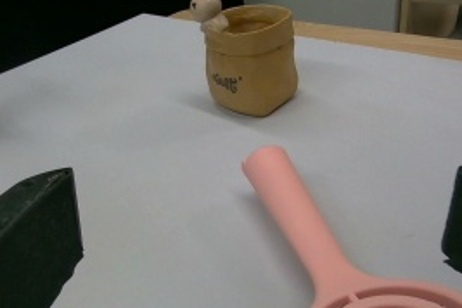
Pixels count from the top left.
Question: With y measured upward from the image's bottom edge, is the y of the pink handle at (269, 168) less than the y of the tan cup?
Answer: Yes.

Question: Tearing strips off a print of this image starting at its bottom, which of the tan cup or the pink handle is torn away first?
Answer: The pink handle.

